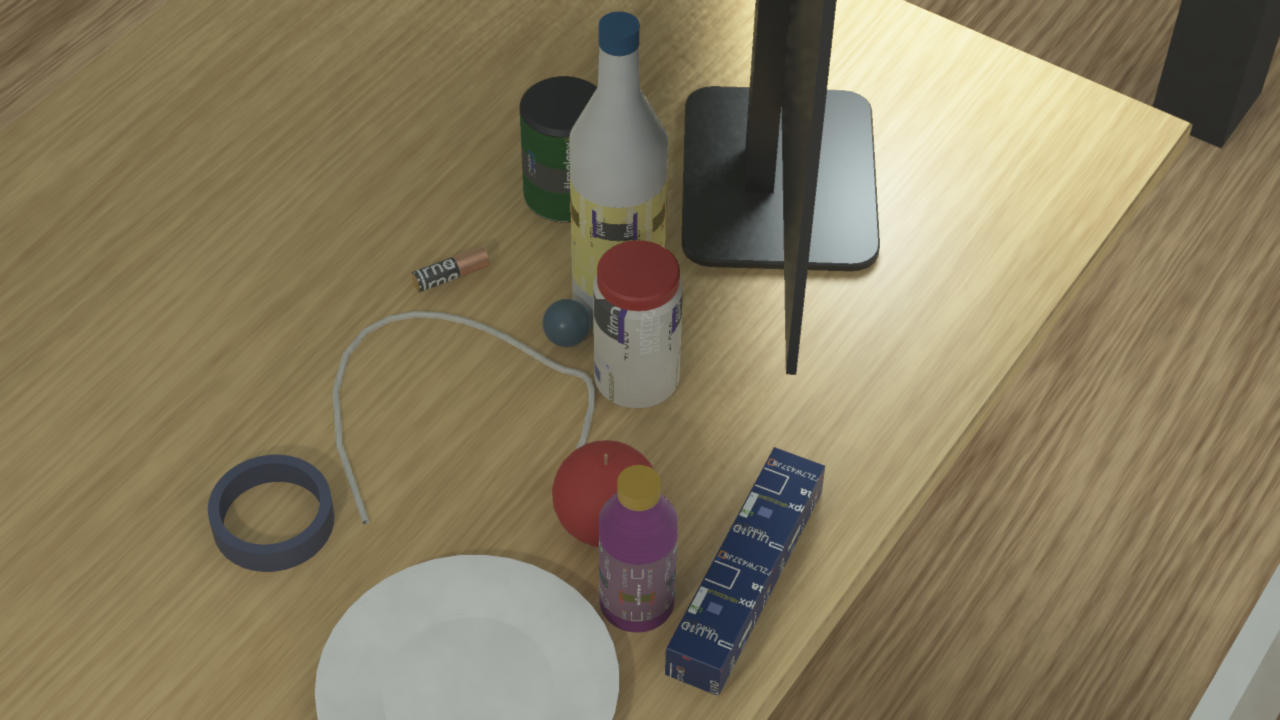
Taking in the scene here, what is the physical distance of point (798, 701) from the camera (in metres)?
2.348

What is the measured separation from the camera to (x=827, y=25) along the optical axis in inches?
50.71

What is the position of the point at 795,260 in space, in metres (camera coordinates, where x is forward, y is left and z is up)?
(1.477, -0.112, 0.072)

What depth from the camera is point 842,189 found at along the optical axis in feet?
5.890

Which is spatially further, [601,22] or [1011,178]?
[1011,178]

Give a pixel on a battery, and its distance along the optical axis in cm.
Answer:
(450,269), 172.1 cm

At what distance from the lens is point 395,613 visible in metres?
1.507

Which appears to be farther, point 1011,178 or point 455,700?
point 1011,178

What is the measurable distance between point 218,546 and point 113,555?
3.13 inches

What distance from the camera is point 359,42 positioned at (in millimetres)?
1928

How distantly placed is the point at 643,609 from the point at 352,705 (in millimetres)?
219

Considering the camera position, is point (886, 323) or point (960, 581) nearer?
point (886, 323)

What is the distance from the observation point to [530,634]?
150.4 cm

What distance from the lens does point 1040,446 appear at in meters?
2.590

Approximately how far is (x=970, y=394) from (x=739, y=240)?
0.243m

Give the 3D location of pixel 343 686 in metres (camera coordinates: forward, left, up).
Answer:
(1.464, 0.212, -0.233)

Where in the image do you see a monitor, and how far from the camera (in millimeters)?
(750, 163), 1765 millimeters

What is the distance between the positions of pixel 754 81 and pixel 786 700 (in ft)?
2.971

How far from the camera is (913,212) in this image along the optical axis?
5.879 ft
